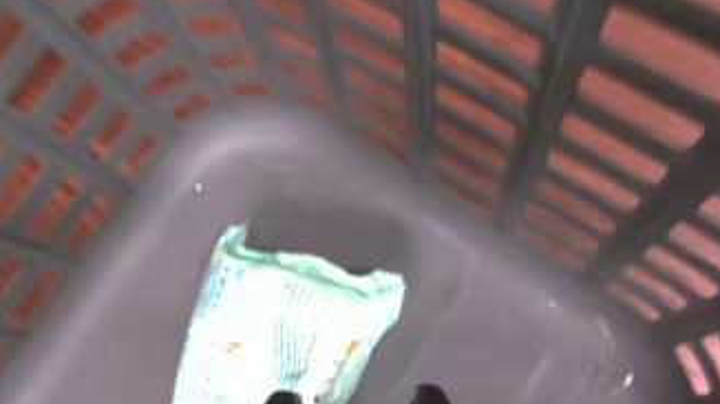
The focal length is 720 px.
Query: From the camera's point of view, which is nearer: the surface at (352, 385) or the surface at (707, 51)?
Result: surface at (707, 51)
Query: Identify whichever of the surface at (67, 402) and the surface at (617, 232) lies farther from the camera.
Result: surface at (67, 402)
Query: How far away does the surface at (367, 60) sit from the point where this was shot in inches? Number only.
Result: 8.3
